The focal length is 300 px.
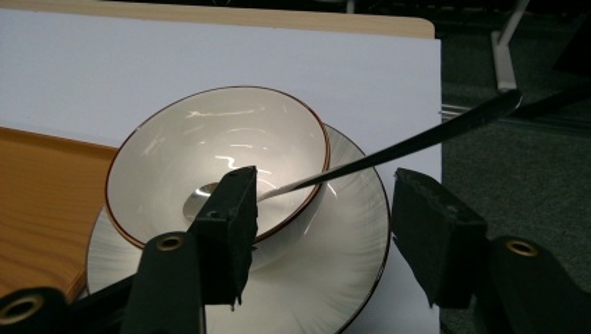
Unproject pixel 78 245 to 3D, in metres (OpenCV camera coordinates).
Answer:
(-0.148, 0.054, 0.206)

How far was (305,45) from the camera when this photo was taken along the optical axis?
0.357 m

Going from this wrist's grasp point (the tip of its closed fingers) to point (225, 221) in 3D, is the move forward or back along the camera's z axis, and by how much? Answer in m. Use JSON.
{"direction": "back", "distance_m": 0.042}

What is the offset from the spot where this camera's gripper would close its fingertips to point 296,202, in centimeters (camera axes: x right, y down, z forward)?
(-0.8, 1.1, 3.9)

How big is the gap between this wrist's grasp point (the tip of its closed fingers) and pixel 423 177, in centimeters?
3.7

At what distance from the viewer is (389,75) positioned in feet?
1.007

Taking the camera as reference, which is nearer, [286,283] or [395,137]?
[286,283]

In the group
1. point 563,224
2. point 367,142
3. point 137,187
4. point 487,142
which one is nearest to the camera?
point 137,187

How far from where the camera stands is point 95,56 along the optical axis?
0.378 meters

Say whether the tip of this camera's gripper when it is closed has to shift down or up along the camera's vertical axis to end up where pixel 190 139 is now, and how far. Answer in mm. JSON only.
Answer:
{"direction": "up", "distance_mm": 24}

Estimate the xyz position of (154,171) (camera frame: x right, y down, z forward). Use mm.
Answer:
(-83, 3, 179)

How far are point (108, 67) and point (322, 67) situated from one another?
255mm

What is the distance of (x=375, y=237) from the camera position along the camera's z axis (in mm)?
175

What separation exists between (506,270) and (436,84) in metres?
0.275

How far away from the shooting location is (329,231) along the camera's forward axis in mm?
195

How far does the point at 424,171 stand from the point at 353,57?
16.3cm

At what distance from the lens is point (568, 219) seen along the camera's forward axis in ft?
3.077

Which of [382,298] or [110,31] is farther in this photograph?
[110,31]

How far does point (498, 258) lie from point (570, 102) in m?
1.442

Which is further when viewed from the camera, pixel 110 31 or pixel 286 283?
pixel 110 31

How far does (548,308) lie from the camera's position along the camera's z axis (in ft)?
0.163

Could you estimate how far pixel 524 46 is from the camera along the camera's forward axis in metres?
1.555

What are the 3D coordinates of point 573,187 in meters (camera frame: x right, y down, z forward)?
(0.930, 0.068, 1.005)

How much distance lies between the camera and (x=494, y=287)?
0.194ft

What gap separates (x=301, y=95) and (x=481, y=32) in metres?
1.815

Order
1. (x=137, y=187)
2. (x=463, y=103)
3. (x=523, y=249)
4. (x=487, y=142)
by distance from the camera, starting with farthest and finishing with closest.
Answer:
(x=463, y=103) → (x=487, y=142) → (x=137, y=187) → (x=523, y=249)

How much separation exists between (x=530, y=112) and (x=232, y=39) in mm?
1308
